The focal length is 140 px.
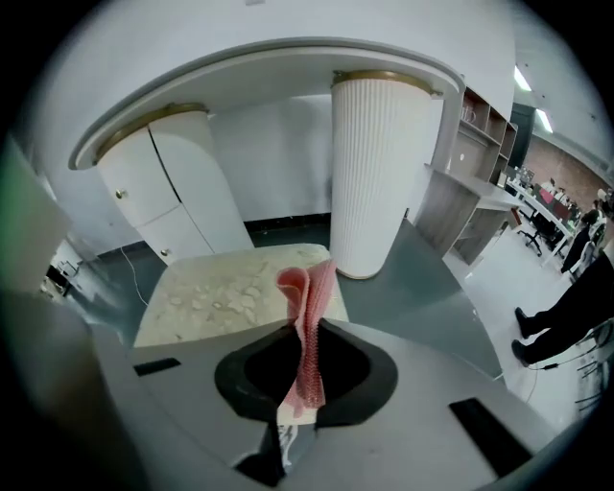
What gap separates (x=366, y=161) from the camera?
1.125 ft

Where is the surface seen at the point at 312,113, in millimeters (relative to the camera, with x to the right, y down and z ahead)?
(15, -639, 556)

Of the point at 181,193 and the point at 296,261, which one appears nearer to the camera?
the point at 296,261

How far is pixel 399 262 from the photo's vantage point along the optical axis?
0.732 m

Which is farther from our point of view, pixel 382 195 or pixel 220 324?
pixel 382 195

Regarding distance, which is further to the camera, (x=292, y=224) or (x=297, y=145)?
(x=292, y=224)

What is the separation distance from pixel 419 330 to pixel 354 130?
74.6cm

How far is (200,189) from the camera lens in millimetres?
366

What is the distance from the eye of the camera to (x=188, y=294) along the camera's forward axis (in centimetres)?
17.7

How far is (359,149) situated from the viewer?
0.329 meters

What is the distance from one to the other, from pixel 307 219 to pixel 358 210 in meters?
0.563

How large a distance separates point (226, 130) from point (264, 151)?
225 millimetres

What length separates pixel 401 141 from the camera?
0.274 metres

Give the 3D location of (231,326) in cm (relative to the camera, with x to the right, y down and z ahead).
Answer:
(-9.2, 9.6, 14.7)

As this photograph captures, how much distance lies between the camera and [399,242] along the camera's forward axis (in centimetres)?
84.9

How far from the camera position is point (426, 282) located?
62.1 centimetres

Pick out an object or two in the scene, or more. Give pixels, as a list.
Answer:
- pink waffle-weave cloth [304, 317]

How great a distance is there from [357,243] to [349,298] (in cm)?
25.6
